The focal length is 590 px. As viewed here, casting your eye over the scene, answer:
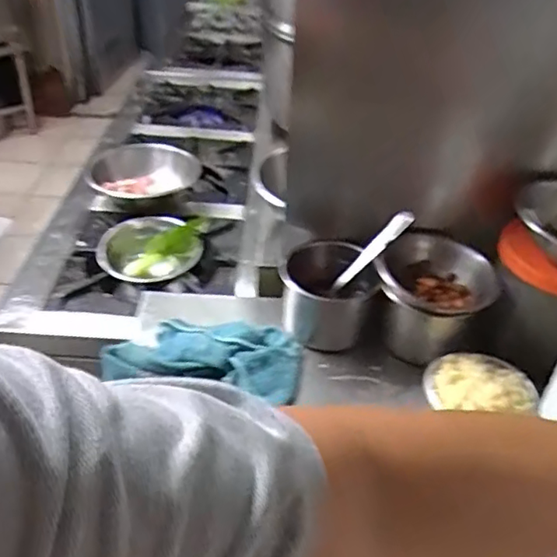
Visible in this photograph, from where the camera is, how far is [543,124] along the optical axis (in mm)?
812

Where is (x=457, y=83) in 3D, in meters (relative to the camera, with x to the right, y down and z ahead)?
(0.359, -0.392, 1.191)

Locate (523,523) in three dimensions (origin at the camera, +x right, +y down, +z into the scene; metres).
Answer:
(0.113, 0.113, 0.272)

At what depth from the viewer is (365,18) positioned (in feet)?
3.15

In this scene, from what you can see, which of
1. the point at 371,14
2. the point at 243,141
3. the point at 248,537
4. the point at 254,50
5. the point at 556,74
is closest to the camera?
the point at 248,537

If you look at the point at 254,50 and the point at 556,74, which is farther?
the point at 254,50

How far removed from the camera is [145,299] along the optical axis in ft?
2.62

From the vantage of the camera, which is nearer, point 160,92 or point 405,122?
point 405,122

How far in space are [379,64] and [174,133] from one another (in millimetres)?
571

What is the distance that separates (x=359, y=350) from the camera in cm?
73.4

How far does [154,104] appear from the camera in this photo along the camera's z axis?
67.27 inches

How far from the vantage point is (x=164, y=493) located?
176mm

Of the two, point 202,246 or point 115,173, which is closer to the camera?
point 202,246

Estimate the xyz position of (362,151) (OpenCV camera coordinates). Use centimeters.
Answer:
(18.3, -27.8, 129.6)

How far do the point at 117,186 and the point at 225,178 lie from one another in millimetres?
284

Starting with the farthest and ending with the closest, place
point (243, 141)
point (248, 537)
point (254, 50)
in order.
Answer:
point (254, 50) → point (243, 141) → point (248, 537)

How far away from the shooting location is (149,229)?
109.9cm

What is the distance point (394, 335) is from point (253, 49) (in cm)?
178.5

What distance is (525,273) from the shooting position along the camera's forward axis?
0.68 m

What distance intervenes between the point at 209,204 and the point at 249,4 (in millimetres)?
1550

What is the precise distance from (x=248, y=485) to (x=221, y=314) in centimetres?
58.2

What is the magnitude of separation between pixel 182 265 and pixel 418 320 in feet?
1.57

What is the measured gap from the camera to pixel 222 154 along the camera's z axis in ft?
4.46
